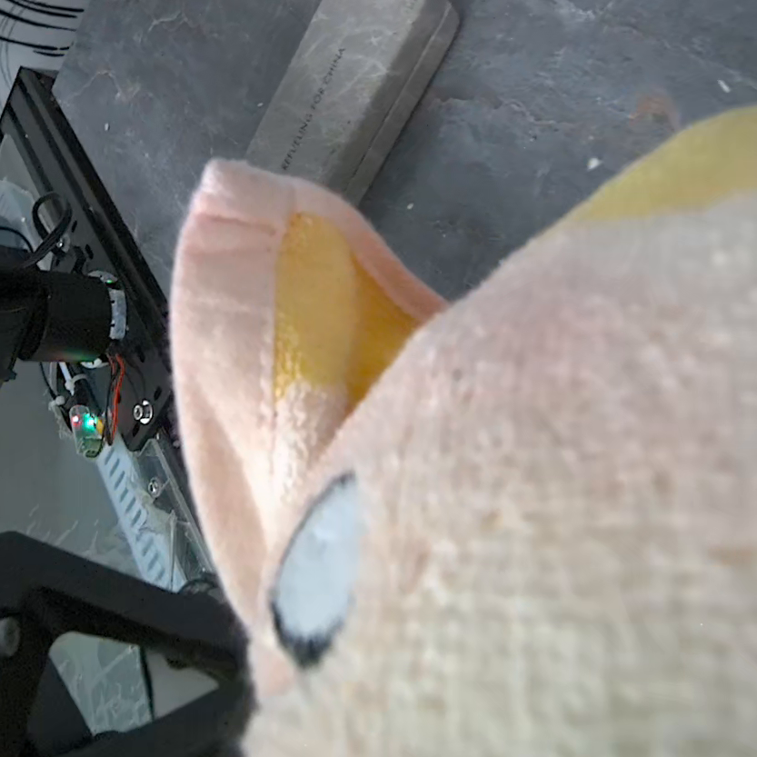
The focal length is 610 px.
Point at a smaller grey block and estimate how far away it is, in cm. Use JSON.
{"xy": [379, 36], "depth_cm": 30.1}
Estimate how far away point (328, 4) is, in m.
0.33
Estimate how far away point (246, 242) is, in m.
0.10
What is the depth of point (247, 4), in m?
0.42
